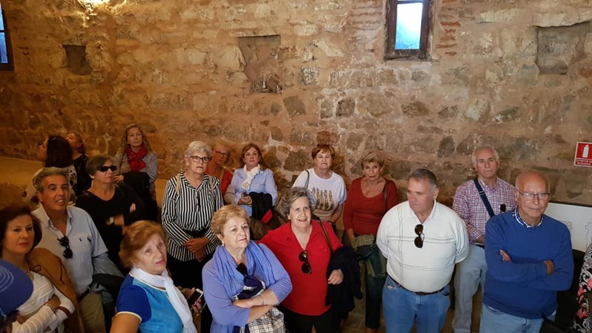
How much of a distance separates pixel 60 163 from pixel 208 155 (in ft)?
5.06

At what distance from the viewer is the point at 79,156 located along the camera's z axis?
4055 millimetres

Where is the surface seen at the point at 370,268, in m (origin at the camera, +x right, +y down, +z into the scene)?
(0.53, 0.72, 3.06)

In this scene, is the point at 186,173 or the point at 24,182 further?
the point at 24,182

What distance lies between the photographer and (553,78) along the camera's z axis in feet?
11.9

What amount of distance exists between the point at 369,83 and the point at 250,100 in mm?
1393

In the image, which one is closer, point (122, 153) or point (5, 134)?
point (122, 153)

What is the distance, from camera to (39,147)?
4.06 metres

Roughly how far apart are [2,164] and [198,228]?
15.4ft

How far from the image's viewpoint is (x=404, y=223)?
8.21ft

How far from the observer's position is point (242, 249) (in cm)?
229

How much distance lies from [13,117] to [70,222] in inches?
188

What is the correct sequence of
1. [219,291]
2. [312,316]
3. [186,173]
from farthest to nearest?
1. [186,173]
2. [312,316]
3. [219,291]

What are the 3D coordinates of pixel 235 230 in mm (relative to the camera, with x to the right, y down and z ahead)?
(-319, 339, 2264)

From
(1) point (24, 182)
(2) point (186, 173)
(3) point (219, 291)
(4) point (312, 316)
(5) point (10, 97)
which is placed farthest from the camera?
(5) point (10, 97)

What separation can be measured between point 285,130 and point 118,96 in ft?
7.78

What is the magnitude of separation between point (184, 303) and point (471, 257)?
2.02 m

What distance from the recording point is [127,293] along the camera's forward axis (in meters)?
2.04

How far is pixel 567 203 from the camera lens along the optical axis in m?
3.51

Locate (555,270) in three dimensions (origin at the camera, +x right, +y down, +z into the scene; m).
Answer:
(1.33, 0.53, 2.20)

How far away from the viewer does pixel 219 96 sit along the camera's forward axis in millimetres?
5023

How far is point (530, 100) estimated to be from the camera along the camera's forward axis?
371 centimetres

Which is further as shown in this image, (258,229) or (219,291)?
(258,229)
